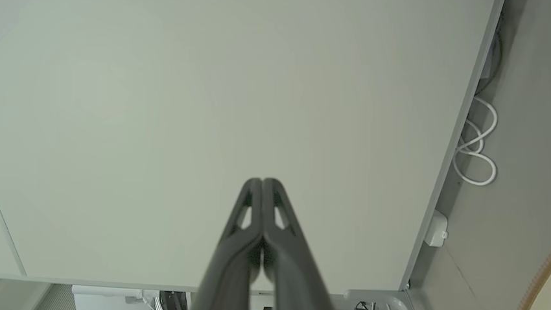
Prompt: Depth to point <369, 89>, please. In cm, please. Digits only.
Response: 72.0

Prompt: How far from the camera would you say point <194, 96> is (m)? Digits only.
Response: 0.713

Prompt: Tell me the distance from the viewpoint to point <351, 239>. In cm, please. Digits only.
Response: 90.7

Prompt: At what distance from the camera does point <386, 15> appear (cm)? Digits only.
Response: 65.4

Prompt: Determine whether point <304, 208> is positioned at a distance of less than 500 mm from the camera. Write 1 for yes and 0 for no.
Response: 0

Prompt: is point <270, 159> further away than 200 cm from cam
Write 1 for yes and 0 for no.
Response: 0

